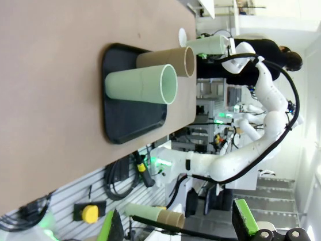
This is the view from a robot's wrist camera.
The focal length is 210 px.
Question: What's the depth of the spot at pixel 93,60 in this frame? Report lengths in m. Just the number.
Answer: 0.456

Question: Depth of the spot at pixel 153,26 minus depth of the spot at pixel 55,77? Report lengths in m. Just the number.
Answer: 0.315

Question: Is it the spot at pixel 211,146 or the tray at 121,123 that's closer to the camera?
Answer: tray at 121,123

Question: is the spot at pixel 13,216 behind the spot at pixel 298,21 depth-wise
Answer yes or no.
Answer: No

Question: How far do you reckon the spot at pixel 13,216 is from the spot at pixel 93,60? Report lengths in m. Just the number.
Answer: 0.425

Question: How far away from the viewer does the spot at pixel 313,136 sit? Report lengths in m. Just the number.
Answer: 3.618

